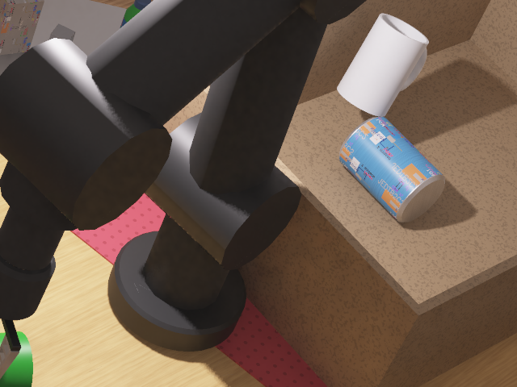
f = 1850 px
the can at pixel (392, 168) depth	2.1 m
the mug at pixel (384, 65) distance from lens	2.1 m
